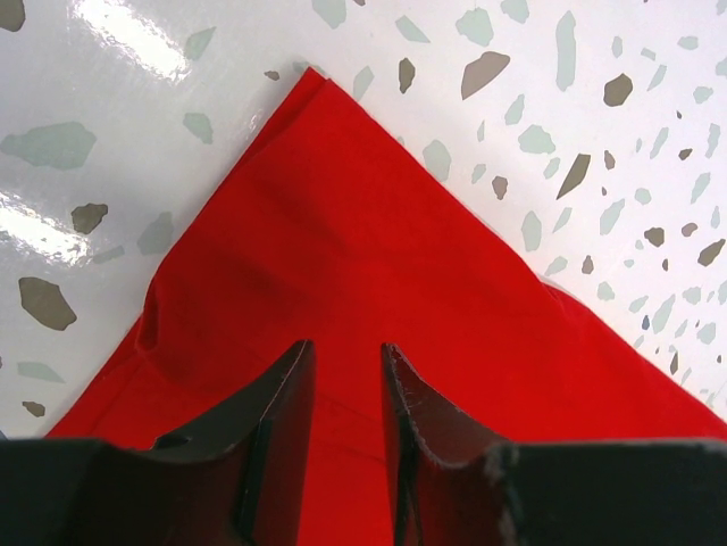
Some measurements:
**Question:** How far does the surface at (600, 125) lie from the point of view of this shot? Use a full sentence.
**Answer:** Relative to the camera, the surface at (600, 125) sits at a depth of 21.7 cm.

**Question:** depth from camera for the surface at (656, 347)
Use a full sentence.
**Answer:** The z-distance from the camera to the surface at (656, 347) is 28.9 cm.

**Question:** Estimate the extra distance from the camera to the surface at (649, 212) compared with the surface at (94, 21). Use a full sentence.
**Answer:** Taking the surface at (94, 21) as the reference, the surface at (649, 212) is farther away by 11.6 cm.

**Question:** The surface at (406, 134) and the surface at (478, 381): how much farther off is the second one? Use a full sentence.
**Answer:** Seen from the camera, the surface at (478, 381) lies further off than the surface at (406, 134) by about 5.4 cm.

**Question:** Determine the distance from the surface at (94, 21) to the surface at (406, 134). Use a full sentence.
**Answer:** The real-world distance between the surface at (94, 21) and the surface at (406, 134) is approximately 11.1 cm.

**Question:** Estimate depth: the surface at (248, 181). Use a full sentence.
**Answer:** Measured from the camera, the surface at (248, 181) is 16.0 cm away.

